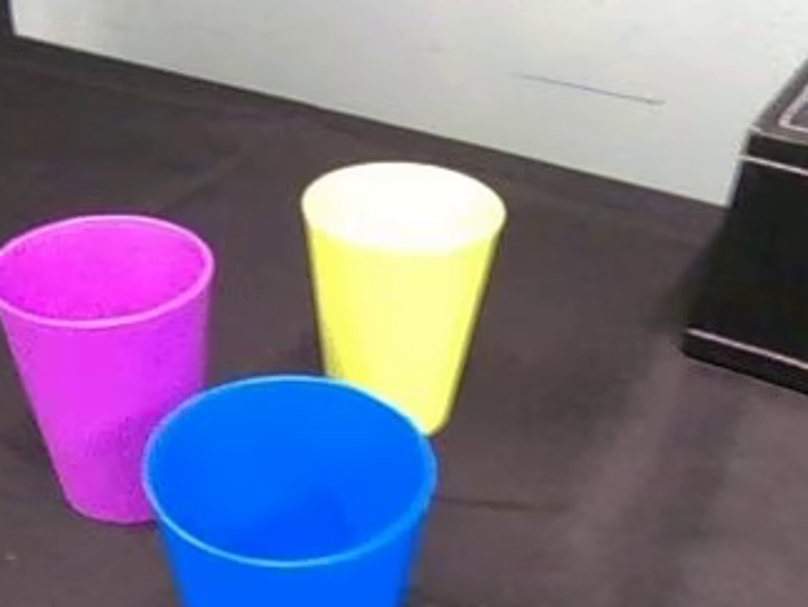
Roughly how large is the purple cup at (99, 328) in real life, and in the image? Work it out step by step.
Actual span ≈ 9.5 cm
Endpoints: (99, 216), (99, 520)
Span in pixels = 520 - 216 = 304 px
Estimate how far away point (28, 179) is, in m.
0.518
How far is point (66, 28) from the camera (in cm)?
104.2
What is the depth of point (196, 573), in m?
0.207
